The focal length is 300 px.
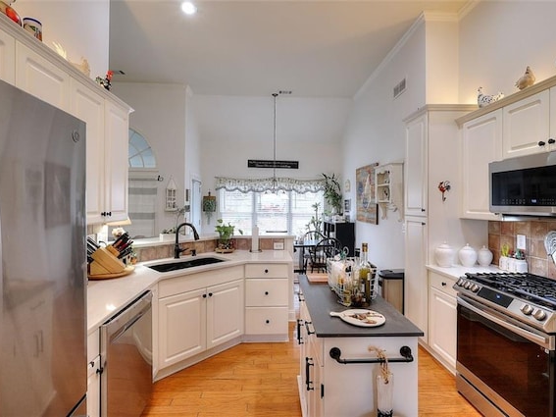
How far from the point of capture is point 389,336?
1407 millimetres

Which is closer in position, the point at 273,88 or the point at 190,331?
the point at 190,331

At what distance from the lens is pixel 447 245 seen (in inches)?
114

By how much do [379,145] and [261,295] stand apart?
2903 mm

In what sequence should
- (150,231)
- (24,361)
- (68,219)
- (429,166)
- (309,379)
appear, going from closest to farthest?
(24,361)
(68,219)
(309,379)
(429,166)
(150,231)

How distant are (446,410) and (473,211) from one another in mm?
1659

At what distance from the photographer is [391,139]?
4.14m

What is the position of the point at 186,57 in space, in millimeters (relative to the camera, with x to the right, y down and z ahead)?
(-1264, -2093, 4147)

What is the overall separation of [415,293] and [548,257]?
3.93 feet

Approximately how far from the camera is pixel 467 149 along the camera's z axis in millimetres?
2821

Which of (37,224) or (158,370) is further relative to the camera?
(158,370)

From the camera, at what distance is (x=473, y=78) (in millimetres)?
3000

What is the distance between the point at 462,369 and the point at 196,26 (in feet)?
13.9

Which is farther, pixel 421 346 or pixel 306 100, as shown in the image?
pixel 306 100

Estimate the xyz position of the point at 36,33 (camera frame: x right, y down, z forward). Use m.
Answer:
(-1.29, -0.93, 1.60)

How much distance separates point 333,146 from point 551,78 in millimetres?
5385

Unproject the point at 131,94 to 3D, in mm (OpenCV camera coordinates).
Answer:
(-2507, -1951, 5129)

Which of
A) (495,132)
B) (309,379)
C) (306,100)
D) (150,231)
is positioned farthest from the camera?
(306,100)

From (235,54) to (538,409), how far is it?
4489 mm

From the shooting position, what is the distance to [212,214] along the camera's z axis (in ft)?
23.1

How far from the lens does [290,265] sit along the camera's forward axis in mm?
3409

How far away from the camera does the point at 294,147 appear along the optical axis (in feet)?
23.8

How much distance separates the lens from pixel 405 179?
11.5 feet
